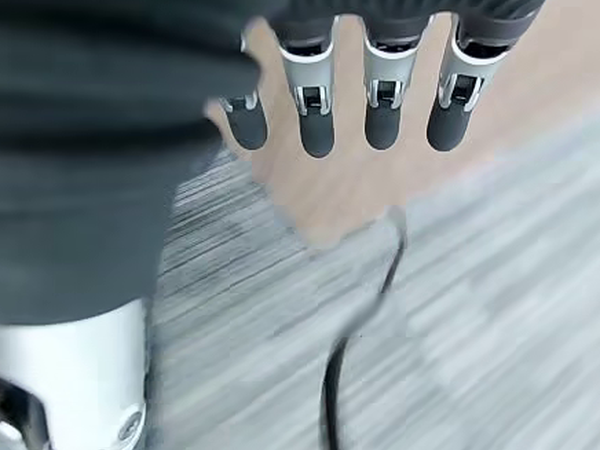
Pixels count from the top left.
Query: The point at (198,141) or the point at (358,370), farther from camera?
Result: point at (358,370)
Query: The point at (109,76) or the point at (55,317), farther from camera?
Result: point at (55,317)
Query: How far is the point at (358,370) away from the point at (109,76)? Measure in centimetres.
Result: 67.6
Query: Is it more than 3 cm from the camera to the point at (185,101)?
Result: yes
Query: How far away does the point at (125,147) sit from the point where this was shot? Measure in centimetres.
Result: 5.9
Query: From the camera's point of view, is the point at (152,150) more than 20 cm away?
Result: no
